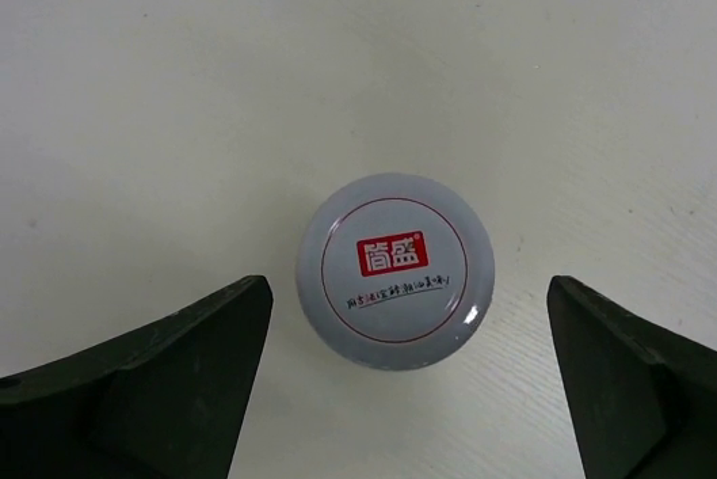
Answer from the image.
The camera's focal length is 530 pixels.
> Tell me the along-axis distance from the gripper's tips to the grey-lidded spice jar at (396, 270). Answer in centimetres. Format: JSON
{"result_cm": 1}
